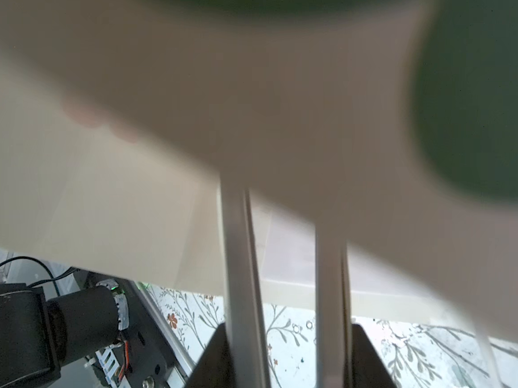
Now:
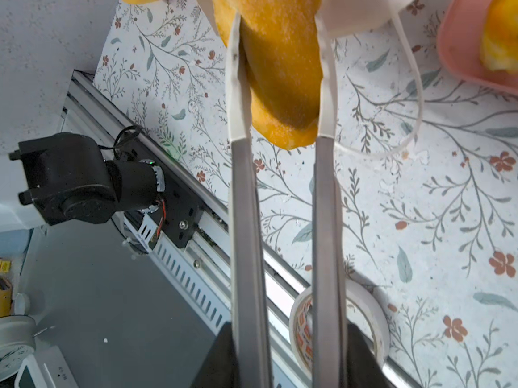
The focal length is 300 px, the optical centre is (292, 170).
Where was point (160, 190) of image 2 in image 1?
[122, 328]
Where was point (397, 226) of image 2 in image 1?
out of view
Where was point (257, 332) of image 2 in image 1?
moved
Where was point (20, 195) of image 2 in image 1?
out of view
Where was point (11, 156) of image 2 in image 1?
out of view
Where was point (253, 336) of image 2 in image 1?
moved
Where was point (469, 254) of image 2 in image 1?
out of view
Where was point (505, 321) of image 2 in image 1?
out of view
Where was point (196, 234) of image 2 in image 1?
out of view
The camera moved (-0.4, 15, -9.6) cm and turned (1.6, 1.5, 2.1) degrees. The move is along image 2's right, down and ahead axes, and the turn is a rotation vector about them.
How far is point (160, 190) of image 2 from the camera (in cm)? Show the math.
Same point in image 1: (122, 328)
Lens distortion: small, but non-square pixels can throw off triangulation
Depth ≈ 40.9 cm
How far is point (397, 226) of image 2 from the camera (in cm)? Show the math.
Same point in image 1: out of view, so can't triangulate
Depth ≈ 27.1 cm
